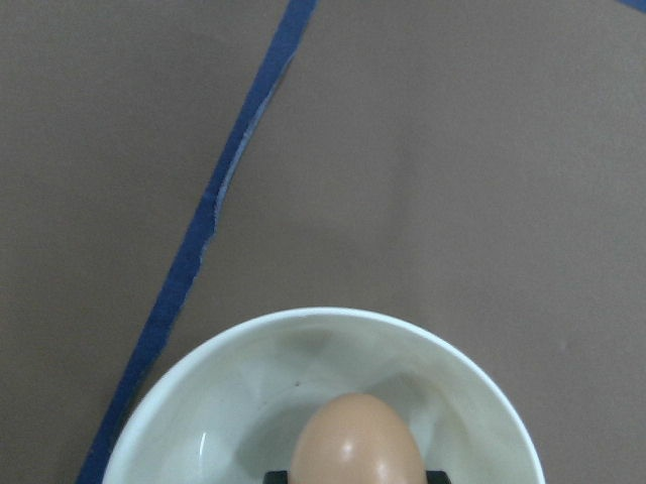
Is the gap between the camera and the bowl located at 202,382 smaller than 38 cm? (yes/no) yes
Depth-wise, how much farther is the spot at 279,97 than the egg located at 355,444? Close to 3.2 cm.
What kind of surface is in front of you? It's a plain, flat, brownish-grey surface with a blue strip across it.
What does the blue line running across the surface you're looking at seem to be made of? It seems to be made of tape.
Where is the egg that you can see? In the white bowl
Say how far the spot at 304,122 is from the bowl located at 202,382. I'd say 10.1 cm.
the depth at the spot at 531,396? Depth: 17.7 cm.
